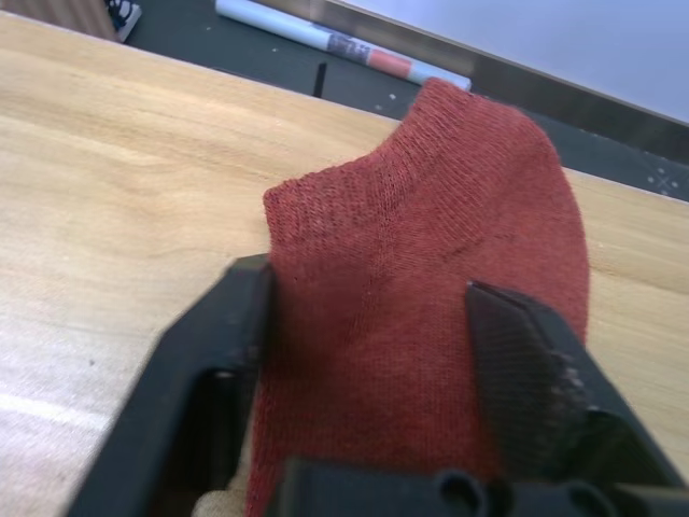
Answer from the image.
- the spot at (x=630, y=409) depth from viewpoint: 6 cm
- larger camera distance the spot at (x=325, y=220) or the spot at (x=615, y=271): The spot at (x=615, y=271)
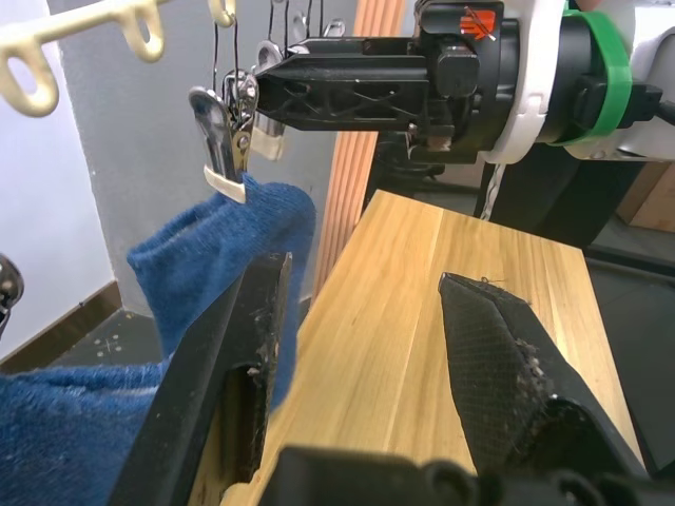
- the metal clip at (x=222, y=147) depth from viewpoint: 14 cm
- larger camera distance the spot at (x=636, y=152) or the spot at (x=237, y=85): The spot at (x=636, y=152)
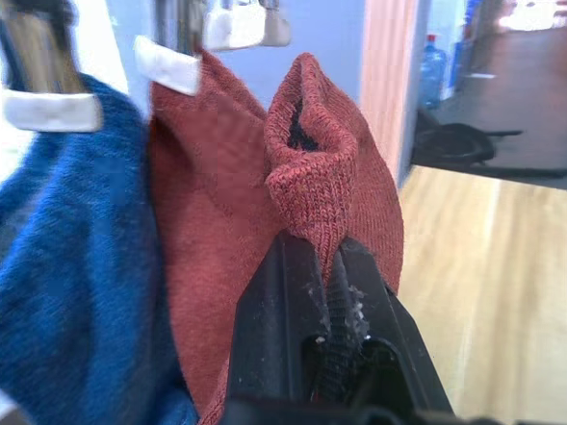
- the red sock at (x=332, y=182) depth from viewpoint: 8 cm
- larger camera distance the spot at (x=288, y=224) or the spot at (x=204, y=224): The spot at (x=204, y=224)
